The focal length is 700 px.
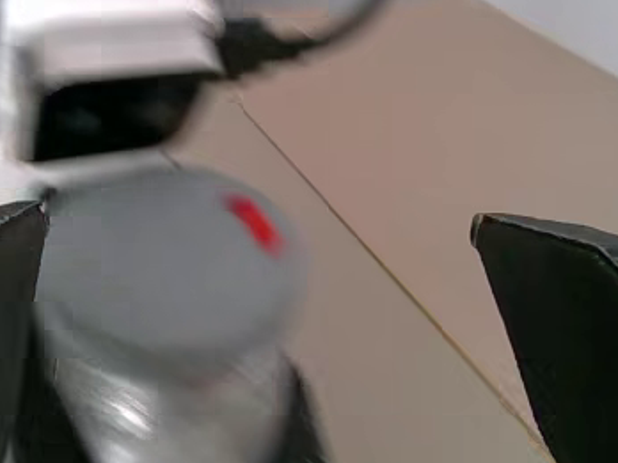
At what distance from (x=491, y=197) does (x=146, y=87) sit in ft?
1.391

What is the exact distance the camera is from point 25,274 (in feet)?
0.297

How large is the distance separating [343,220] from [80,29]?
0.363 meters

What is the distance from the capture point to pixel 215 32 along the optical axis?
14.9 cm

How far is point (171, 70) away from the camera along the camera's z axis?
5.49 inches

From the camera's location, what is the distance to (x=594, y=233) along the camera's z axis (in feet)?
0.281

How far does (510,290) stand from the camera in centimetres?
9.9

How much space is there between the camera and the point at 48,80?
12.7 centimetres

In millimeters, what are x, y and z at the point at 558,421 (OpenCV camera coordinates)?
(29, 22, 90)

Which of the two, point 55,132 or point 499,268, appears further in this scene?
point 55,132

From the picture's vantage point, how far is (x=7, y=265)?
82 millimetres

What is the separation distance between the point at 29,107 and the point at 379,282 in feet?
1.073

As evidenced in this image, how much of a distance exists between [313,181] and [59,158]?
0.363 m

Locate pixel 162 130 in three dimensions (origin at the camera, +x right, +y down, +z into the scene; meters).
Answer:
(-0.034, -0.024, 0.161)

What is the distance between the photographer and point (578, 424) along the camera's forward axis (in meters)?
0.086

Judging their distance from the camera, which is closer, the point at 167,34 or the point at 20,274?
the point at 20,274

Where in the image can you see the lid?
[164,265]

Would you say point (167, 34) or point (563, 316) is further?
point (167, 34)
